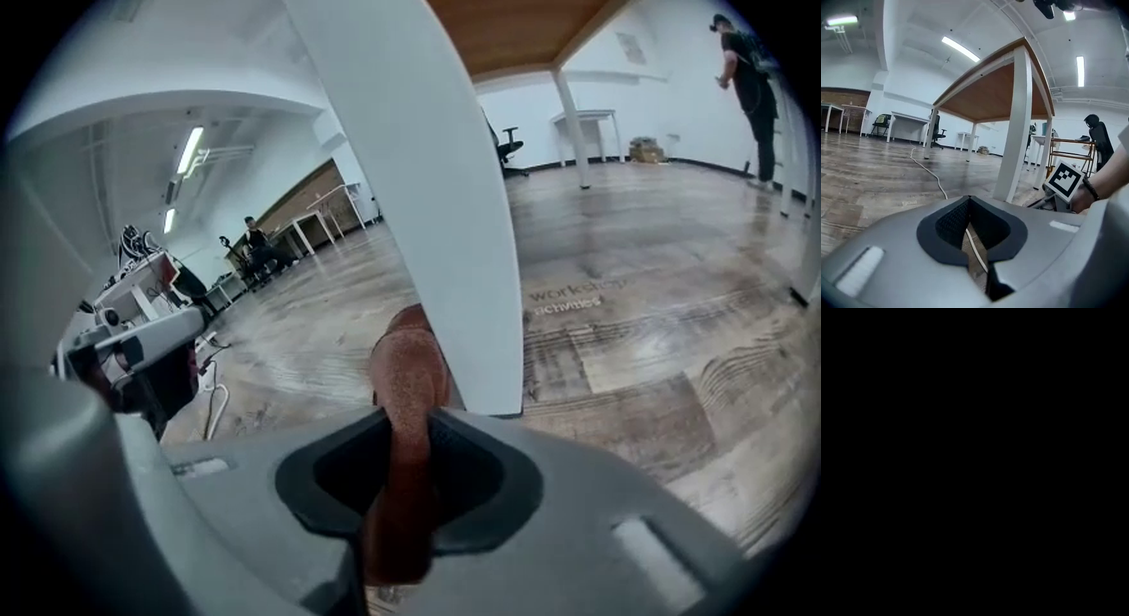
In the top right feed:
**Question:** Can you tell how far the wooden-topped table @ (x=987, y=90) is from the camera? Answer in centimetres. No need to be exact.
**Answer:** 61

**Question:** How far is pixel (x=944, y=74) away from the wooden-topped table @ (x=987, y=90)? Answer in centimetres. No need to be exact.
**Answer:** 343

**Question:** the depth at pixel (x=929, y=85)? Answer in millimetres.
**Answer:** 2450

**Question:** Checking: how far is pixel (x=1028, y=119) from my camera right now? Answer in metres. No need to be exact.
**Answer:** 0.24

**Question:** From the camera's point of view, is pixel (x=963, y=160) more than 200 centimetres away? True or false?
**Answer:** False.

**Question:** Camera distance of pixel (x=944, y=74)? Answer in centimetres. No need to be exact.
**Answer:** 262

